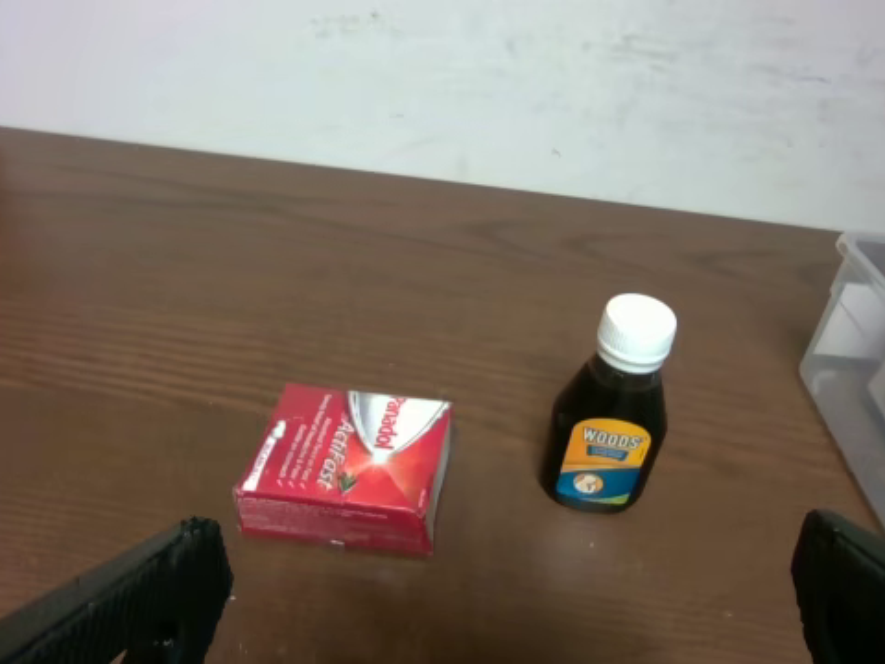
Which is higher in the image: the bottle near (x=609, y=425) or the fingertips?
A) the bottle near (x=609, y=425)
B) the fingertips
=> A
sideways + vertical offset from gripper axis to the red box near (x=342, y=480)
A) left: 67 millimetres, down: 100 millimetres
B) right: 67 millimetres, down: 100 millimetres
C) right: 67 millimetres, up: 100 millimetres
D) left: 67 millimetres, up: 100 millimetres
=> A
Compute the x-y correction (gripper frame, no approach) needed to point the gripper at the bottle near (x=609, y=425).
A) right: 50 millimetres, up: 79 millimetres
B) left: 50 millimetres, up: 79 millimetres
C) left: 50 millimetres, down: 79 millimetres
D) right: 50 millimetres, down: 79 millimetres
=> D
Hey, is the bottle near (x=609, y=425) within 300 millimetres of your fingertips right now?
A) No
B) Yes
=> B
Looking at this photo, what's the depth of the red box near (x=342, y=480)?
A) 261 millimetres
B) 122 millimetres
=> A
